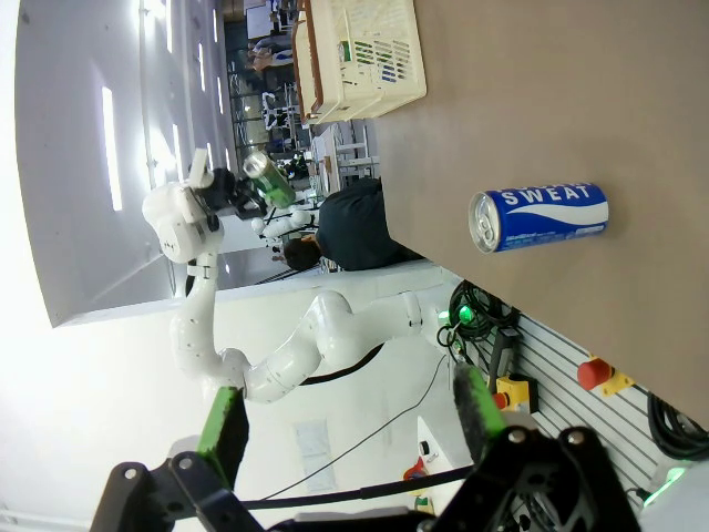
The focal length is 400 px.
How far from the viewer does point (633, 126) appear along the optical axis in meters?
0.267

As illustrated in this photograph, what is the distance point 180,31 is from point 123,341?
4.696 metres

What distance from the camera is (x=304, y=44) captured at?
0.881 meters

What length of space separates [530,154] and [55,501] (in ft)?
10.881

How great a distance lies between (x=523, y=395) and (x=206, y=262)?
2.385ft

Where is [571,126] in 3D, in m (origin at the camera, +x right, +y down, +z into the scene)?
(0.225, -0.152, 0.350)

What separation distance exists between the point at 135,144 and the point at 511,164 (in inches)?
153.64

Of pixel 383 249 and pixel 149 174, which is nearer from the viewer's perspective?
pixel 383 249

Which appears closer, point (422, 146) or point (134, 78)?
point (422, 146)

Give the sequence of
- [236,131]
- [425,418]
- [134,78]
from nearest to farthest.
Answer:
[425,418]
[134,78]
[236,131]

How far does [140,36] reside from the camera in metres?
3.234

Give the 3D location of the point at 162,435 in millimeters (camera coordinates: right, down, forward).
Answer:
(-1106, 931, 1979)

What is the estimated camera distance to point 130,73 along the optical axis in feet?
10.236

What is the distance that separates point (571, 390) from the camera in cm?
60.5

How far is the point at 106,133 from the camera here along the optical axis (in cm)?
274.4

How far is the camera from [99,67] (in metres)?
2.461

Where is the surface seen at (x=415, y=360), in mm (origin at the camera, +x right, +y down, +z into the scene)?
(330, 465, 2071)

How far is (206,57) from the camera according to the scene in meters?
5.614

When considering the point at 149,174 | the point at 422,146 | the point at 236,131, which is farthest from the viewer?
the point at 236,131

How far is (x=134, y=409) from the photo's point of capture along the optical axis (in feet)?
6.351

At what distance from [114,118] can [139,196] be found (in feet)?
2.817

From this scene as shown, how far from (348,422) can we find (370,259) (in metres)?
0.920

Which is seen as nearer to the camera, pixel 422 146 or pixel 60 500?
pixel 422 146
